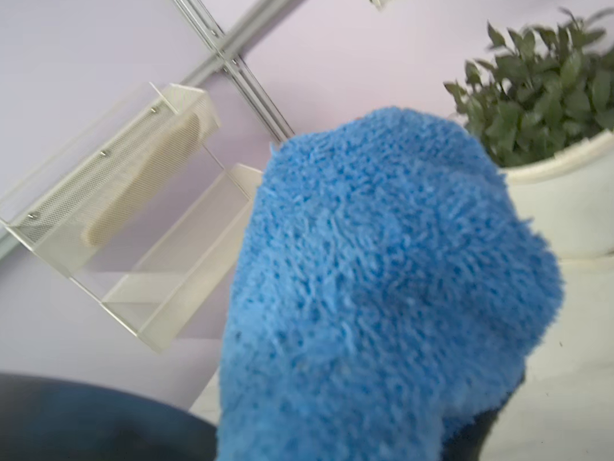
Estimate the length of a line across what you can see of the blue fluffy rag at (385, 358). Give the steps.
Actual size ≈ 5.1 cm
Edges: (224, 334), (523, 379)
Apparent size = sqrt((523 - 224)^2 + (379 - 334)^2) = 302 px
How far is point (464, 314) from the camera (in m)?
0.061
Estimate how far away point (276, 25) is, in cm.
67.1
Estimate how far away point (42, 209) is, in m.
0.593
